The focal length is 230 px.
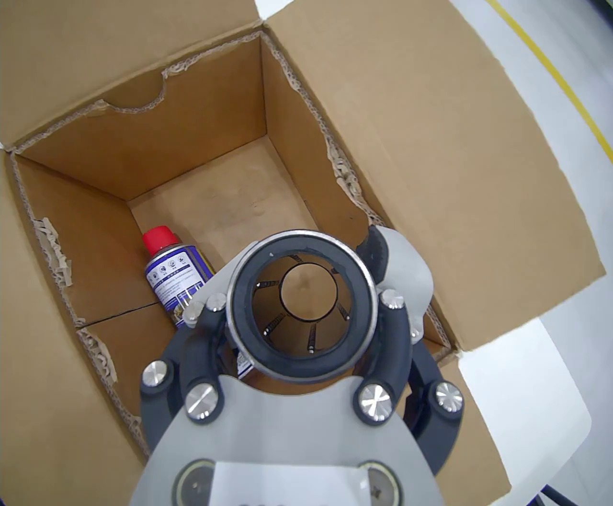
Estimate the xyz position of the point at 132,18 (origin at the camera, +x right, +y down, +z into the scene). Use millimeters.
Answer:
(-111, -160, 146)

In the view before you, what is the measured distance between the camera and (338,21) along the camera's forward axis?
16.5 centimetres

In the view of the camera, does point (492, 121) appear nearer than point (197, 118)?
Yes

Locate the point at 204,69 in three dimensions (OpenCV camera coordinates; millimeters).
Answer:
(-73, -146, 183)

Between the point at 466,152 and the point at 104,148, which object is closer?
the point at 466,152

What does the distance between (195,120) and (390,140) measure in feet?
0.619

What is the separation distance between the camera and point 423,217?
0.525ft

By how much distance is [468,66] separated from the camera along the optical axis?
147 millimetres

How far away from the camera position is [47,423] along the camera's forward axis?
0.464 feet

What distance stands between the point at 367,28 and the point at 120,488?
1.232 feet

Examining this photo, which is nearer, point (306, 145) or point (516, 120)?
point (516, 120)

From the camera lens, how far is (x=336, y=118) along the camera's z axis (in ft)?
0.556

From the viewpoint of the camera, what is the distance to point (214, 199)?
0.316 meters

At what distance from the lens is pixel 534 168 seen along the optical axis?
142mm

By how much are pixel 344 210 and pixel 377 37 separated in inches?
5.27

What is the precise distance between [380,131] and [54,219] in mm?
260

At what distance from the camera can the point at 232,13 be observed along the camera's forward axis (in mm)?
163
